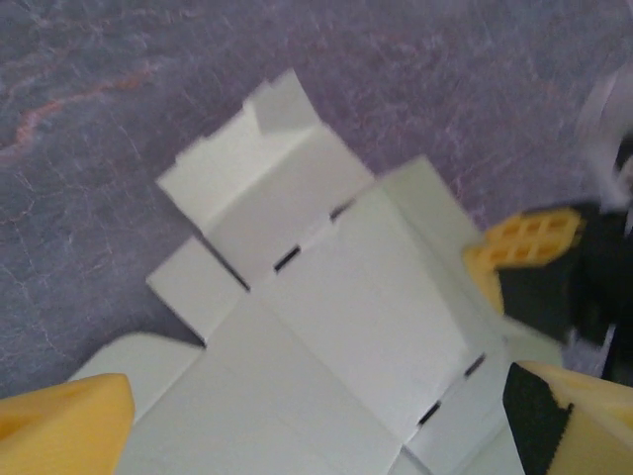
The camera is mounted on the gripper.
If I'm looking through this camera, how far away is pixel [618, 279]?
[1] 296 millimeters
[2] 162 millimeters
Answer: 2
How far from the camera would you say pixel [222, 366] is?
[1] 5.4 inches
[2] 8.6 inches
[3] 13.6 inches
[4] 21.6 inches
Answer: 2
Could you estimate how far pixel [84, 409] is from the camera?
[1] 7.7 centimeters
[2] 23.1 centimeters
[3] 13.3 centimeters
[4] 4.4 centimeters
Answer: 1
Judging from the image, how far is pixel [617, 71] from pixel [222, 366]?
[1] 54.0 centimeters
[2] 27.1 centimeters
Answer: 1
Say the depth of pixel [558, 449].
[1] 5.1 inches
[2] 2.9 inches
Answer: 2
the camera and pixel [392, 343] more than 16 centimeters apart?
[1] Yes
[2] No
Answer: 1
